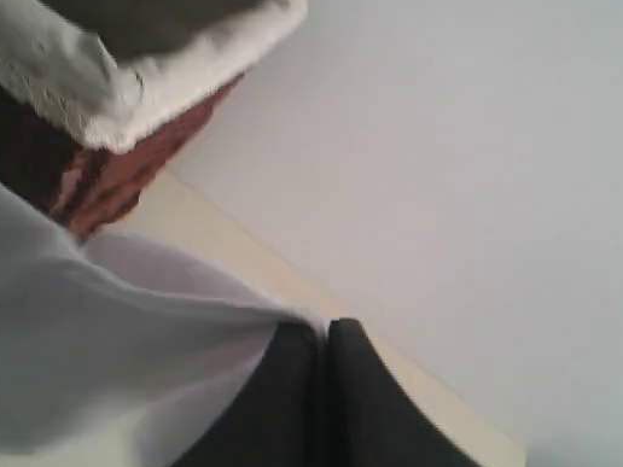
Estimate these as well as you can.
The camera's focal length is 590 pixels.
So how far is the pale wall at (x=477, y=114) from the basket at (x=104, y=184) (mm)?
346 mm
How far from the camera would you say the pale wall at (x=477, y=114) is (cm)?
55.6 cm
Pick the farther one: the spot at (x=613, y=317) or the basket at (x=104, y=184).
The spot at (x=613, y=317)
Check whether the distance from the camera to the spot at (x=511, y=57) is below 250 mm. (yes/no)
No
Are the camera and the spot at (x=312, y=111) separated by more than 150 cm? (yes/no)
No
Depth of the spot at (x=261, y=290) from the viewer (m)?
0.742 m
